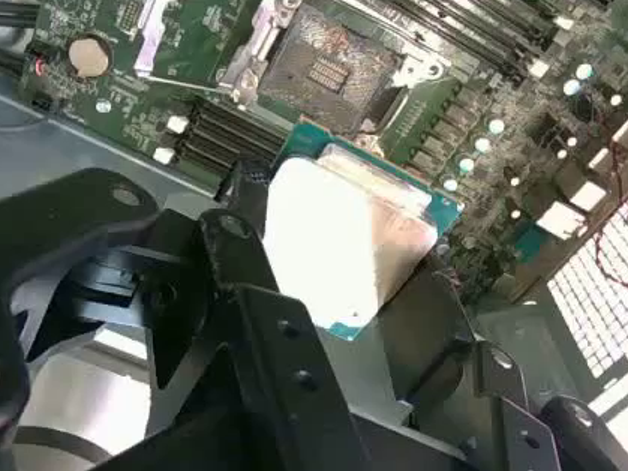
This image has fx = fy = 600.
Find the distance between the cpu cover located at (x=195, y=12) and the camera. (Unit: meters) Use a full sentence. The z-distance from the camera to the cpu cover located at (x=195, y=12) is 0.300 m.
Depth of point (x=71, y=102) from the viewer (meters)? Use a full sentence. Point (x=71, y=102) is at a depth of 0.324 m.
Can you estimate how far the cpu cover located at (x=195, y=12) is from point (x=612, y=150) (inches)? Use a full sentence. A straight line from point (x=612, y=150) to the cpu cover located at (x=195, y=12) would be 9.0 in long.
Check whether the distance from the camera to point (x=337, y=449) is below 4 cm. no
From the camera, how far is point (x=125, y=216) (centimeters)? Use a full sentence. The camera is separated from point (x=125, y=216) by 9.7 cm.
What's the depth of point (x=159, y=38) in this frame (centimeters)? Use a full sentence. Looking through the camera, point (x=159, y=38) is about 26.4 cm away.
